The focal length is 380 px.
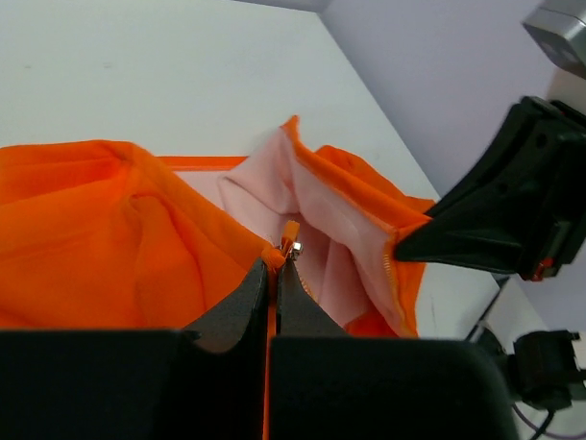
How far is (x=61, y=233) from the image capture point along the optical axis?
0.301 m

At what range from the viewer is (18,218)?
0.954 ft

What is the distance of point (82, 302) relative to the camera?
0.285 metres

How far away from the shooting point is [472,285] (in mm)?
681

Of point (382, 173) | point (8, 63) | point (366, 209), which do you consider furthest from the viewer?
point (382, 173)

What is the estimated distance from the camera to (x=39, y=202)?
0.305 meters

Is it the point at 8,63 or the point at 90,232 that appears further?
the point at 8,63

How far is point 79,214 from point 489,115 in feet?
2.222

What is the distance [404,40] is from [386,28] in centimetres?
4.8

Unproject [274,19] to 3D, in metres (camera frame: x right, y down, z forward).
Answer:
(-0.036, -0.382, 0.712)

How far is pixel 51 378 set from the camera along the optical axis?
0.031 metres

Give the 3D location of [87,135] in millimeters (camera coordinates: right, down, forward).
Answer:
(-215, -88, 389)

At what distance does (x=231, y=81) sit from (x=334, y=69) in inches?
11.04

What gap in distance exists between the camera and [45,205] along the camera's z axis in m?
0.305

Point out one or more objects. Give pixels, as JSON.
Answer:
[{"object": "small metal zipper slider", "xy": [294, 245]}]

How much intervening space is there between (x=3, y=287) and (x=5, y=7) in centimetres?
32.7

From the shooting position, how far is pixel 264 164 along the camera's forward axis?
1.566 ft

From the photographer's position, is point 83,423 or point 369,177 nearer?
point 83,423
